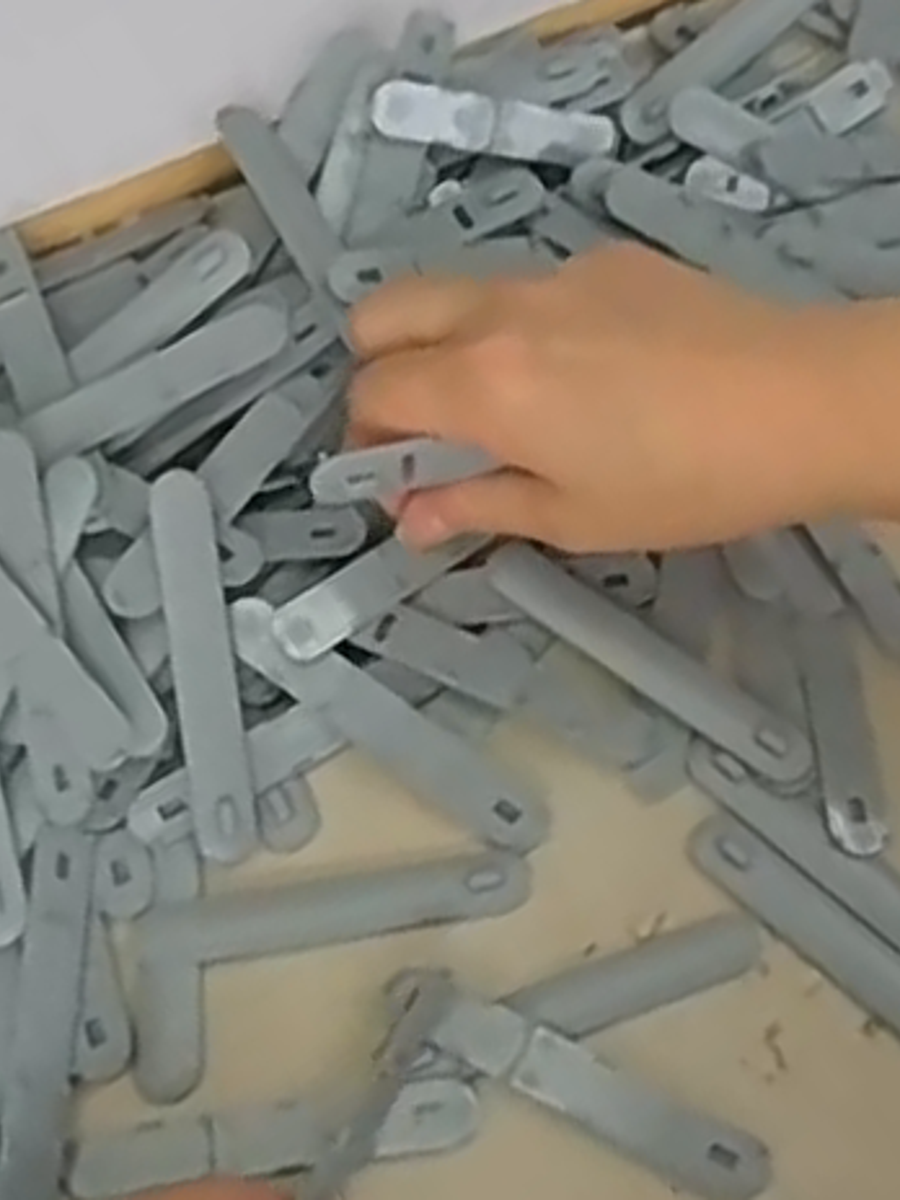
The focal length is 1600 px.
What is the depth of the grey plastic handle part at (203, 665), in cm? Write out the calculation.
Edges: (174, 470), (229, 863)
Actual span: about 9.8 cm
Span in pixels = sqrt((229 - 174)^2 + (863 - 470)^2) = 397 px
Depth = focal length * actual span / span in pixels = 1600 * 9.8 / 397 = 39.5 cm
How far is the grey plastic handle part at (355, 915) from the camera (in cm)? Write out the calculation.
Edges: (134, 945), (529, 875)
Actual span: about 9.8 cm
Span in pixels = sqrt((529 - 134)^2 + (945 - 875)^2) = 401 px
Depth = focal length * actual span / span in pixels = 1600 * 9.8 / 401 = 39.1 cm
